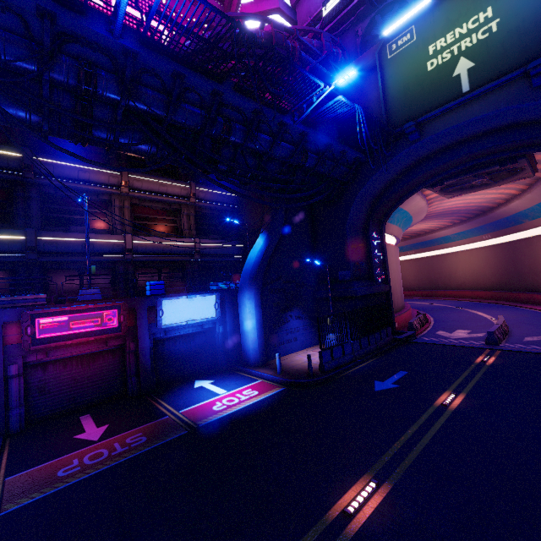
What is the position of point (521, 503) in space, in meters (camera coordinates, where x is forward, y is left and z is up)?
(5.46, -5.06, -4.70)

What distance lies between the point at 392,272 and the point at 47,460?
82.3 ft

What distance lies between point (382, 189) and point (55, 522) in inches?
840

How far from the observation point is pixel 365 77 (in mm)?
17391

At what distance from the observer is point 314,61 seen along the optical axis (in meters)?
16.3

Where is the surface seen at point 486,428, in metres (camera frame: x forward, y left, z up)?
(8.12, -6.48, -4.73)

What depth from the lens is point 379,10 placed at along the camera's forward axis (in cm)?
1878

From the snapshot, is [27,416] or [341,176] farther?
[341,176]

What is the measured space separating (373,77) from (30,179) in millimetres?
21474

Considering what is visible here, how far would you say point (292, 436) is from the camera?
8602mm

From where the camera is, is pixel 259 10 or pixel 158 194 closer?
pixel 158 194

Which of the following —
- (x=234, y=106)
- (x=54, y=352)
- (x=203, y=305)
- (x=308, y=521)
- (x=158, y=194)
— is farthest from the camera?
(x=158, y=194)

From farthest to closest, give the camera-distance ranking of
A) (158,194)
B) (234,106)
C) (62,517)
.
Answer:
(158,194) → (234,106) → (62,517)

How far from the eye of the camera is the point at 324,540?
16.6ft

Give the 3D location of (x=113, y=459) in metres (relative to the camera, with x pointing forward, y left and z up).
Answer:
(8.23, 4.77, -5.75)

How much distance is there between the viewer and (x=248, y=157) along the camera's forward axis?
44.2 feet

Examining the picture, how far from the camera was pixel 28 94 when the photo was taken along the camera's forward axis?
7867mm

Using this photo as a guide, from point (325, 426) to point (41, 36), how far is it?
14.5 meters

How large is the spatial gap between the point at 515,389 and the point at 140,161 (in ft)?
84.1

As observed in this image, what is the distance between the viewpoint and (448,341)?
17984 millimetres

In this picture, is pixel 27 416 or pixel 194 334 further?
pixel 194 334

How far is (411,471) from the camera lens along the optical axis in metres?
6.62

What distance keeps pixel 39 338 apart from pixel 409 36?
2330 centimetres
